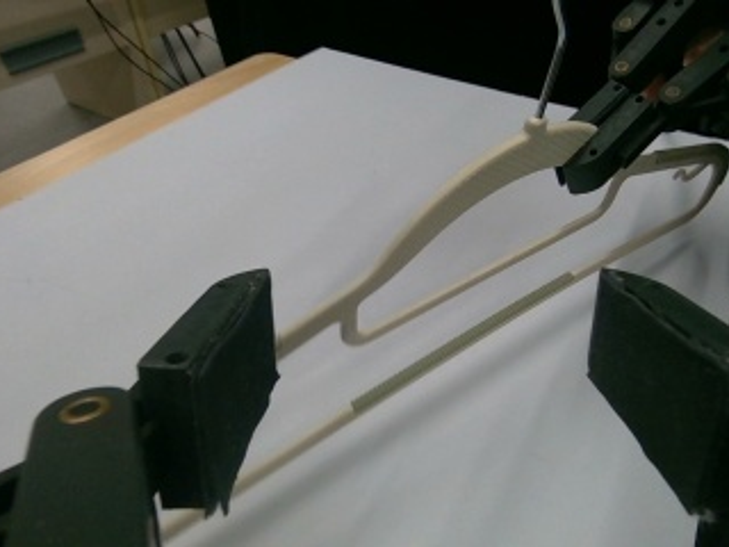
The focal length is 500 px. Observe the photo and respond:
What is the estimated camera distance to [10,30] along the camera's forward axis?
4.099 ft

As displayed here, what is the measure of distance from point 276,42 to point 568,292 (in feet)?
4.225

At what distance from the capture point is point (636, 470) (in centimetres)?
22.8

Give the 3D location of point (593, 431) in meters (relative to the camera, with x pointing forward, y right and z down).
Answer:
(0.243, 0.115, 0.080)

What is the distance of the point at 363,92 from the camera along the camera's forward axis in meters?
0.537

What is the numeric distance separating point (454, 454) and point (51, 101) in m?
2.220

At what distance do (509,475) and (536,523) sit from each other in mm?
23

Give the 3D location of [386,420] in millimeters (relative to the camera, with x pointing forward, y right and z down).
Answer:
(253, 11, 75)

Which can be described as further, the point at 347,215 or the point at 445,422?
the point at 347,215

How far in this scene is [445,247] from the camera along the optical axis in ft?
1.142

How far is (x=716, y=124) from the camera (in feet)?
0.593

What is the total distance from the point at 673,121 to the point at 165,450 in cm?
20.4

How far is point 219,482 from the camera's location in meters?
0.077

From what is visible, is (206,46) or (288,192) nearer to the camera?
(288,192)

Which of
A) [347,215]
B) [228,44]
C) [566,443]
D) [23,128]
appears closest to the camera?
[566,443]

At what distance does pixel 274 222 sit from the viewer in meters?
0.375

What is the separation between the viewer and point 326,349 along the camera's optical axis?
0.287m

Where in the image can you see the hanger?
[447, 215]
